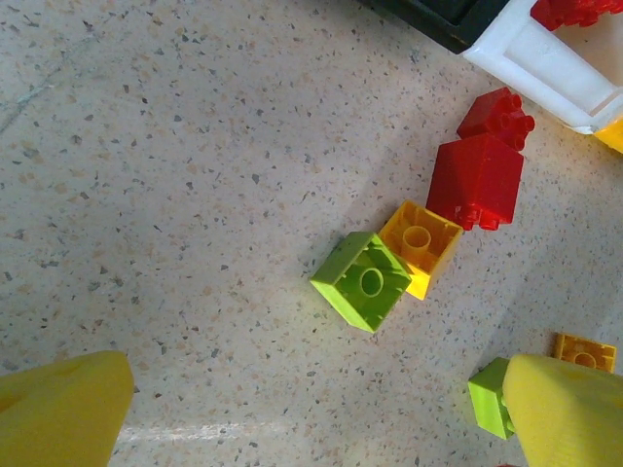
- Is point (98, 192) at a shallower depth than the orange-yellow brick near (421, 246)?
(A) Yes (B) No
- A
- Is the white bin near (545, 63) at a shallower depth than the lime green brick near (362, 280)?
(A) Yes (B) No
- B
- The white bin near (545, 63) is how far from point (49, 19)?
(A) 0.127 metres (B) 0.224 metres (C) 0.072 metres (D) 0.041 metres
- B
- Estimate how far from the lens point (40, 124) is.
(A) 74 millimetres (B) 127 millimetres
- B
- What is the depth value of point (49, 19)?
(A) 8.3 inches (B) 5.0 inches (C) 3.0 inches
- B
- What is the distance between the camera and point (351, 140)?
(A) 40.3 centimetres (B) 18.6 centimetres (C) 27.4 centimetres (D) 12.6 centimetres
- B
